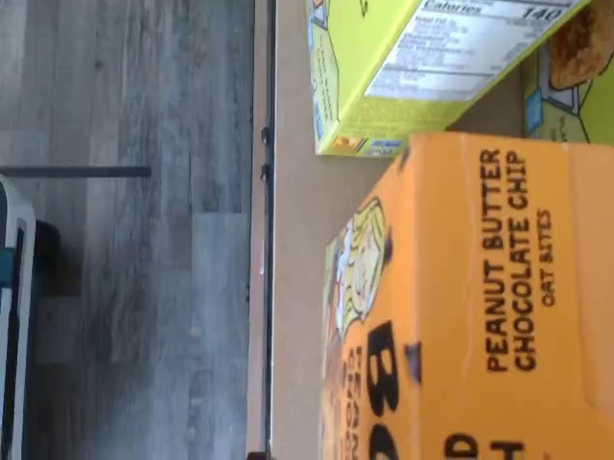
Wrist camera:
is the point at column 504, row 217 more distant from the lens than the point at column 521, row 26 No
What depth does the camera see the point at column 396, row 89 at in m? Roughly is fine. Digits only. 0.20
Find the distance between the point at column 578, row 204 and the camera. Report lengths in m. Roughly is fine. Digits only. 0.12
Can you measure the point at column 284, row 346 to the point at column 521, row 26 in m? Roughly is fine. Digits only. 0.16
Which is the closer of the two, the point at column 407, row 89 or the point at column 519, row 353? point at column 519, row 353
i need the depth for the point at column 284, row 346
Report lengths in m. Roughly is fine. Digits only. 0.26
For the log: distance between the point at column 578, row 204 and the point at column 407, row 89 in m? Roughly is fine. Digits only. 0.10
